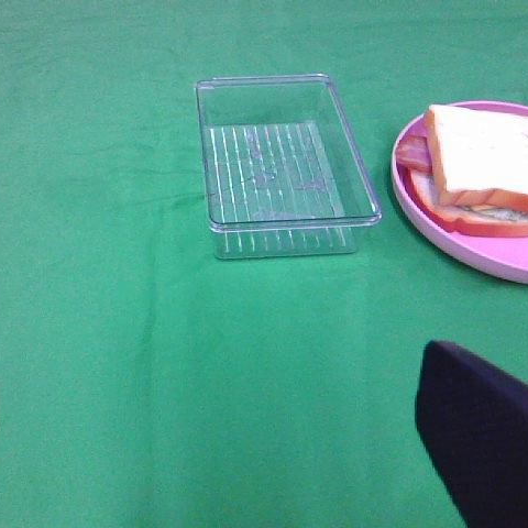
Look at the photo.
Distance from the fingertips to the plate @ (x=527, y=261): 41cm.
